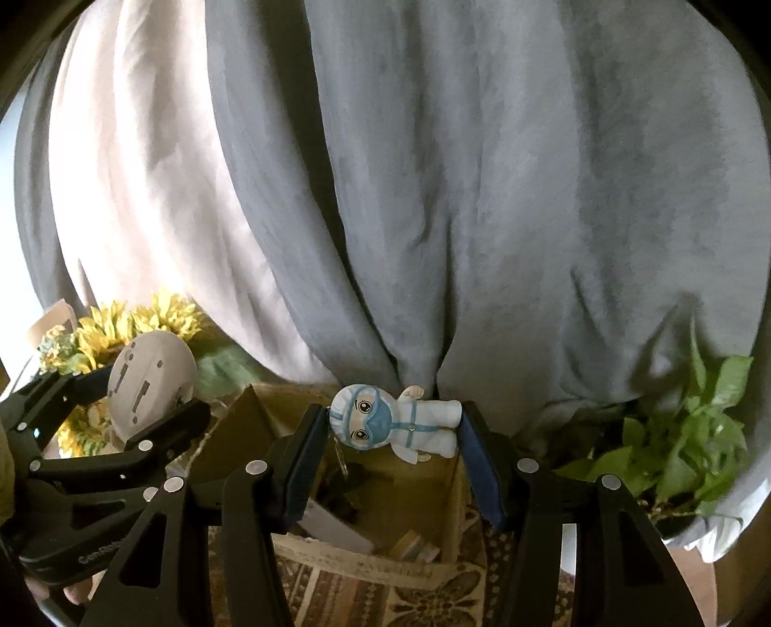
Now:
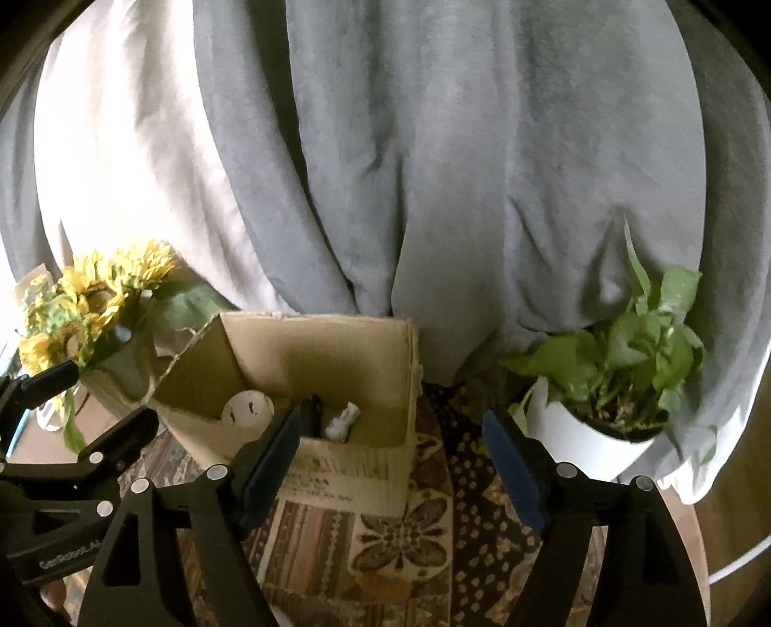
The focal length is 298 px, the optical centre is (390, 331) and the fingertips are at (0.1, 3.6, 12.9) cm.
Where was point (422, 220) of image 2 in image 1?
[476, 303]
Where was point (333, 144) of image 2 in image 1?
[376, 215]
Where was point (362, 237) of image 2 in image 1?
[408, 316]
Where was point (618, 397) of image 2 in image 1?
[657, 486]
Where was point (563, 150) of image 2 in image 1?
[630, 222]
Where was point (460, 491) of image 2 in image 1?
[494, 564]
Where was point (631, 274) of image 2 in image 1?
[690, 370]
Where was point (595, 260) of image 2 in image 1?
[651, 339]
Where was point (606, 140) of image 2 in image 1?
[679, 217]
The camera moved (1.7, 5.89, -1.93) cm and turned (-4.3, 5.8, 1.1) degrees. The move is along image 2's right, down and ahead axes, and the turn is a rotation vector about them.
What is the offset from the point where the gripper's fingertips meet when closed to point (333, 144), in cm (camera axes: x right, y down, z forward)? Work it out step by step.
In image 1: (376, 215)
Lens distortion: too large to triangulate
Depth ≈ 21.8 cm
Right of the camera ≈ -5.0 cm
Down from the camera ≈ -16.2 cm
Offset = (right, down, depth) - fingertips = (-5.0, -16.2, 21.8) - (0.1, 3.6, 12.9) = (-5.1, -19.8, 8.9) cm
Between the fingers? no
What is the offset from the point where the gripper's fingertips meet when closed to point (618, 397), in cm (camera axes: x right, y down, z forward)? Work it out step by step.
In image 1: (657, 486)
Lens distortion: too large to triangulate
Depth ≈ 20.1 cm
Right of the camera ≈ 20.2 cm
Down from the camera ≈ 5.9 cm
Offset = (right, down, depth) - fingertips = (20.2, 5.9, 20.1) - (0.1, 3.6, 12.9) = (20.1, 2.3, 7.2) cm
Between the fingers? no
